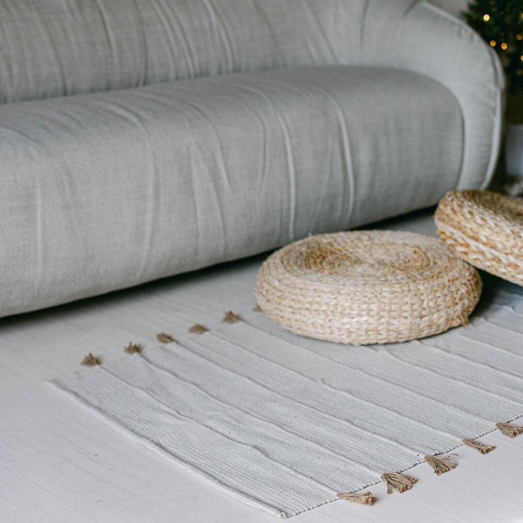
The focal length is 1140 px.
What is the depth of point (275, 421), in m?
2.301
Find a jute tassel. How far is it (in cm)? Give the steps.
Location: (357, 497)
Opposite edges: (336, 495), (375, 499)
Size in the image = sqrt((375 - 336)**2 + (499 - 495)**2) = 39 px
Actual size ~ 7.0 cm
Distance from the camera = focal length * actual size / size in the image = 1140 * 7.0 / 39 = 204.6 cm
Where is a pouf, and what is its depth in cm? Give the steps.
Location: (367, 287)
Opposite edges: (256, 287), (480, 288)
Size in the image = sqrt((480 - 256)**2 + (288 - 287)**2) = 224 px
Actual size ~ 51.7 cm
Distance from the camera = focal length * actual size / size in the image = 1140 * 51.7 / 224 = 263.1 cm
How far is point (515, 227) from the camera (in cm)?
260.8
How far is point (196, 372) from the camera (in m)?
2.520
